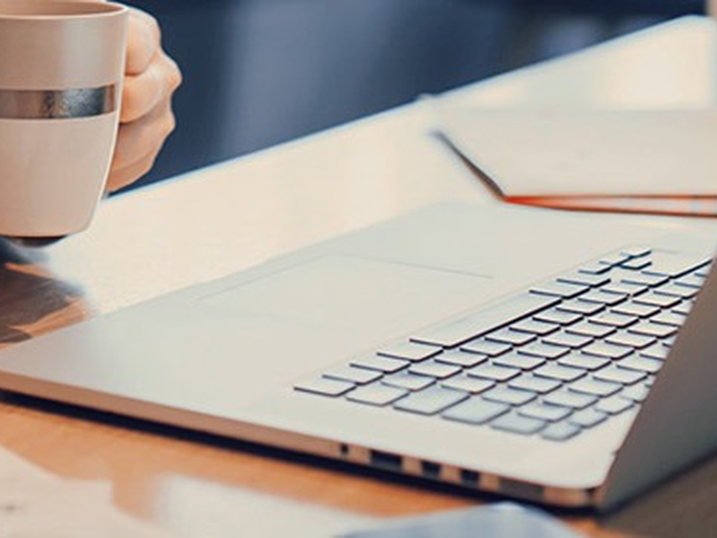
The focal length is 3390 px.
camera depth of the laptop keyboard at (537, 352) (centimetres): 136
